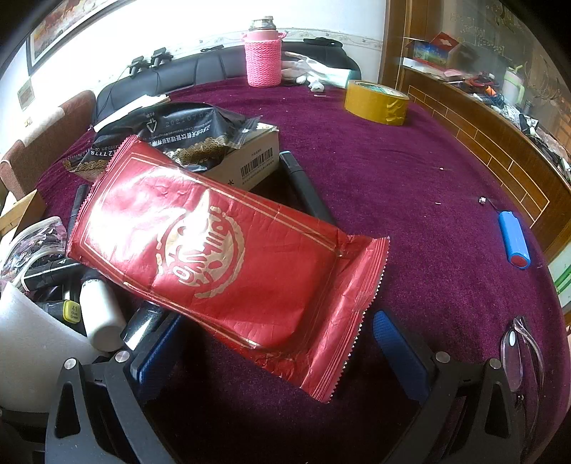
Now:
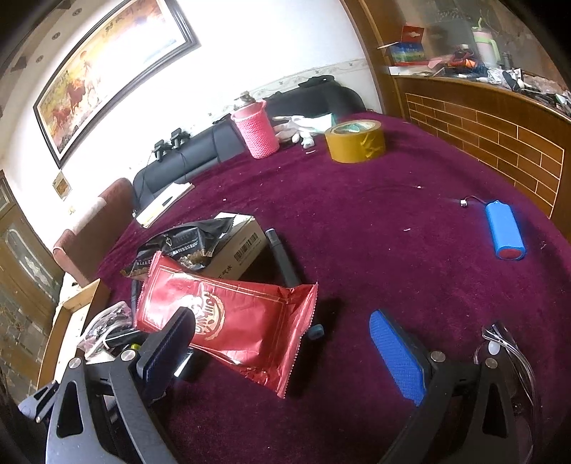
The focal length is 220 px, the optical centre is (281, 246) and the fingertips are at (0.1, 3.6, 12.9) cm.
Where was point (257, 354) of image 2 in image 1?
[291, 332]
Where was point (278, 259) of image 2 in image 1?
[301, 189]
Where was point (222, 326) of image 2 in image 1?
[237, 276]
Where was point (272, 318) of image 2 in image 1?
[321, 276]
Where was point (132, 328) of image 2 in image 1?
[63, 258]
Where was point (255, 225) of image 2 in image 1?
[275, 138]
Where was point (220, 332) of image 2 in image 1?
[230, 285]
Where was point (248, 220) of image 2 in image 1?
[270, 129]
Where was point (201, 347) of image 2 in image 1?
[186, 311]
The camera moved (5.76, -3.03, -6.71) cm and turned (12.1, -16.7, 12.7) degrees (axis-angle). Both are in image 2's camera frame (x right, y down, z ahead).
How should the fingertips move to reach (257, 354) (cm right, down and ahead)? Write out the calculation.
In image 1: (291, 332)
Lens distortion: small
Corrected for the turn = (291, 332) rotated by (-12.1, 16.7, -12.7) degrees = (392, 387)
Shift in x = 392 - 257 = 135 px
Pixels from centre = 392 - 281 = 111 px
Depth = (focal length · move right - pixels from centre · move ahead) / shift = (220 · 5.76 - 111 · (-6.71)) / 135 = (1267.2 - (-744.81)) / 135 = 2012.01 / 135 = 14.9 cm
Right of the camera ≈ -1.8 cm
Down from the camera ≈ 8.0 cm
From the fingertips = (right, down, depth) - fingertips = (-1.8, 8.0, 14.9) - (0.1, 3.6, 12.9) = (-1.9, 4.4, 2.0) cm
If I closed now, would that point be between the fingertips? no
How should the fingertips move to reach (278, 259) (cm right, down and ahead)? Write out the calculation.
In image 1: (301, 189)
Lens distortion: small
Corrected for the turn = (301, 189) rotated by (-12.1, 16.7, -12.7) degrees = (358, 224)
Shift in x = 358 - 278 = 80 px
Pixels from centre = 358 - 281 = 77 px
Depth = (focal length · move right - pixels from centre · move ahead) / shift = (220 · 5.76 - 77 · (-6.71)) / 80 = (1267.2 - (-516.67)) / 80 = 1783.87 / 80 = 22.3 cm
Right of the camera = (x - centre x) · depth / focal length = (278 - 281) · 22.3 / 220 = -0.3 cm
Down from the camera = (y - centre y) · depth / focal length = (259 - 246) · 22.3 / 220 = 1.3 cm
From the fingertips = (right, down, depth) - fingertips = (-0.3, 1.3, 22.3) - (0.1, 3.6, 12.9) = (-0.4, -2.3, 9.4) cm
If I closed now, would that point be between the fingertips? no
